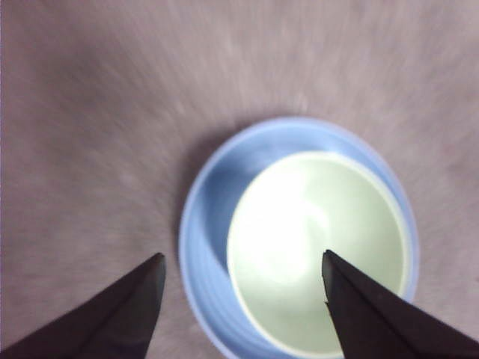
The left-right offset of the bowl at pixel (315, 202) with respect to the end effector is 6.1 cm right.
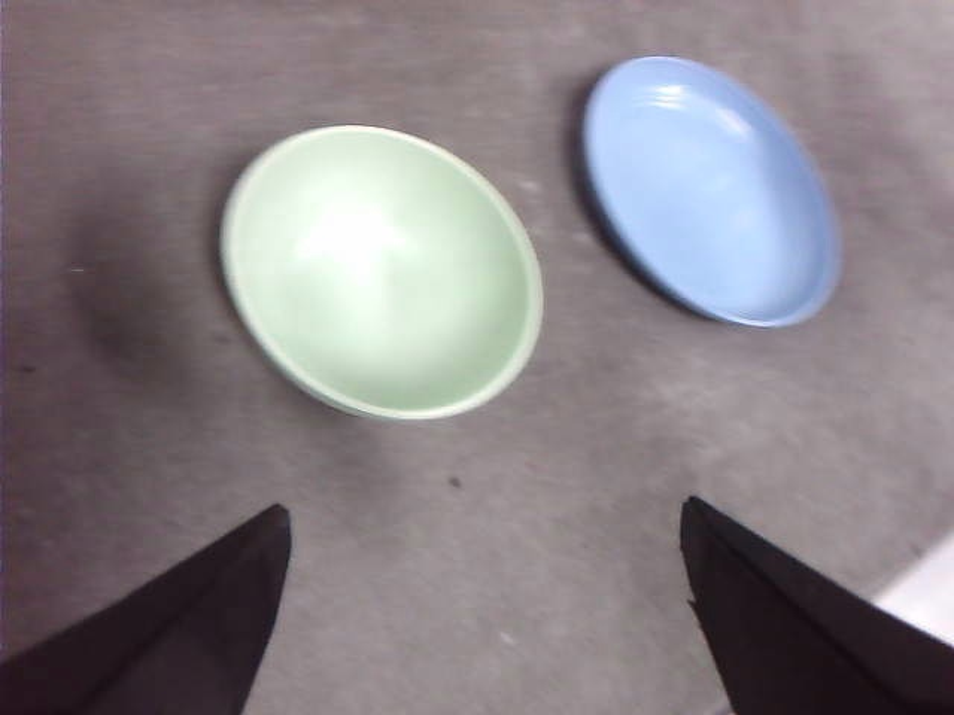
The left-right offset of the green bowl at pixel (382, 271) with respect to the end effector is 5.4 cm left.
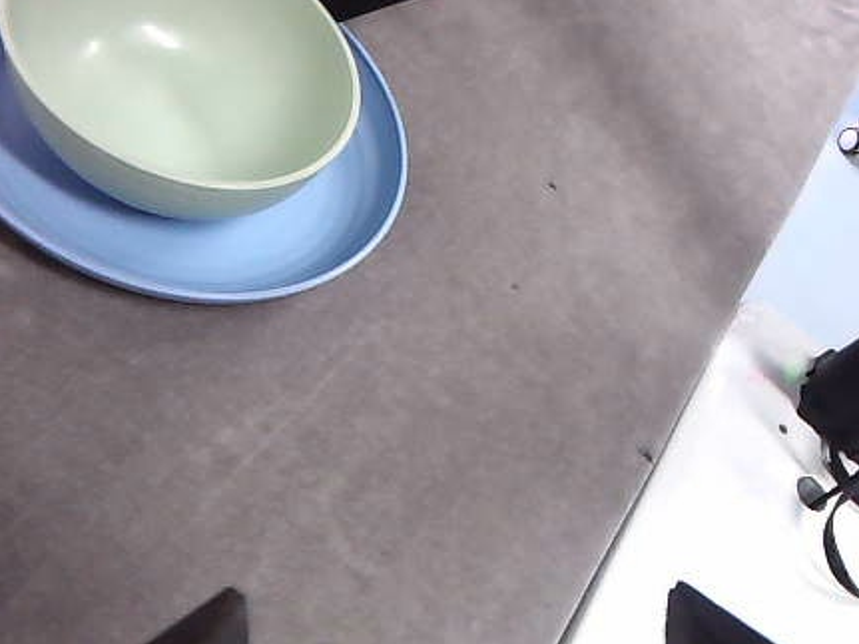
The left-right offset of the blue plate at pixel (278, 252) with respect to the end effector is 8.0 cm left.
